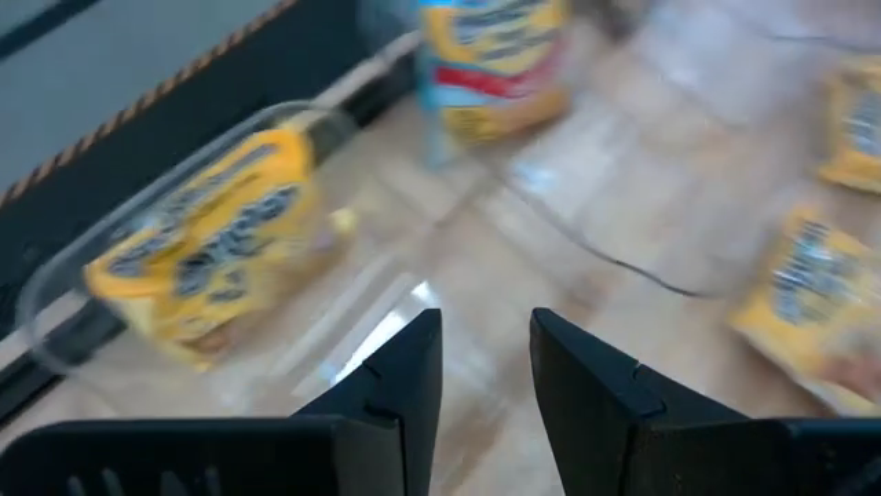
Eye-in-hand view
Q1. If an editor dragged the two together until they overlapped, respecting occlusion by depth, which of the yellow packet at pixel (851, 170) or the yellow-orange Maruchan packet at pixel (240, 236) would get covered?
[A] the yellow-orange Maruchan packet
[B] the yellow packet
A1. [B] the yellow packet

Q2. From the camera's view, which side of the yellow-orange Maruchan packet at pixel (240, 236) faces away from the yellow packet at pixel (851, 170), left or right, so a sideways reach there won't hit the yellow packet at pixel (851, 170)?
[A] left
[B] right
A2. [A] left

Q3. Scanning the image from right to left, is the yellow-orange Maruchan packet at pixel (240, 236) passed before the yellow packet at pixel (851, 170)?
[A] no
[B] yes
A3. [A] no

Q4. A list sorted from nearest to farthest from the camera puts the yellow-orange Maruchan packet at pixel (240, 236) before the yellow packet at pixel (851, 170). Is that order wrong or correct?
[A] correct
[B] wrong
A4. [A] correct

